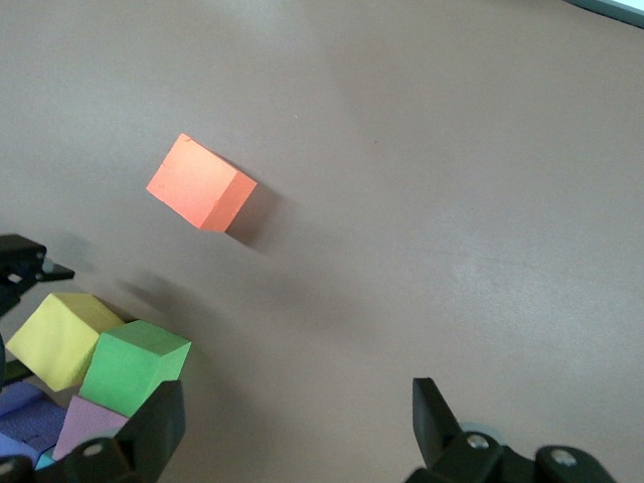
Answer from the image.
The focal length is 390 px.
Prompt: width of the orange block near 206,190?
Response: approximately 7.8 centimetres

